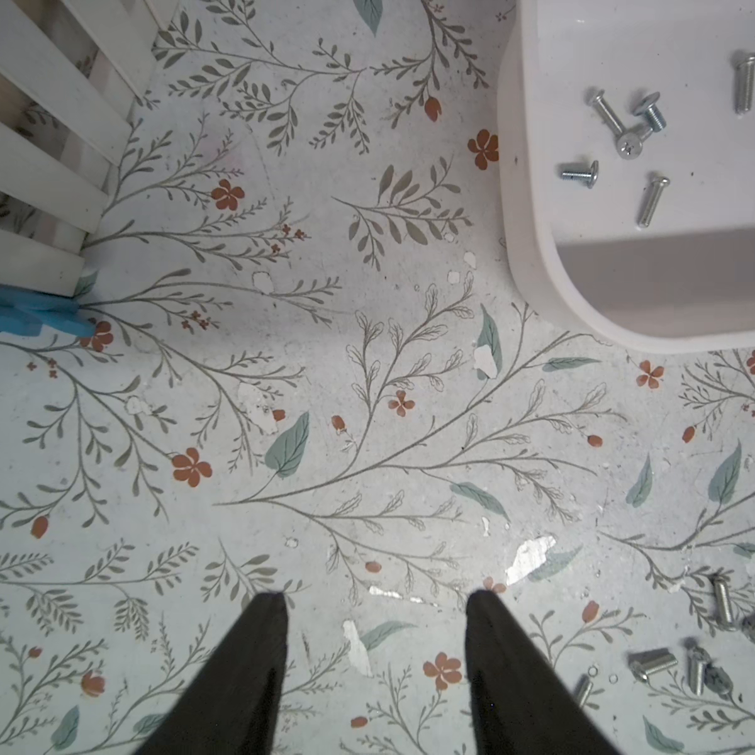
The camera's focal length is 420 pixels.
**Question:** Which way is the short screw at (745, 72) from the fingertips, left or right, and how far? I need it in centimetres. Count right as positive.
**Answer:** +17

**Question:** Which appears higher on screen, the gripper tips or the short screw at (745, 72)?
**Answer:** the short screw at (745, 72)

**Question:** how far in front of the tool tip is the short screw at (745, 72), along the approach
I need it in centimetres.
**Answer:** 18

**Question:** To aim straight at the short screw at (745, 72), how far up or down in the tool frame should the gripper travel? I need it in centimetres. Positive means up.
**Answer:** +12

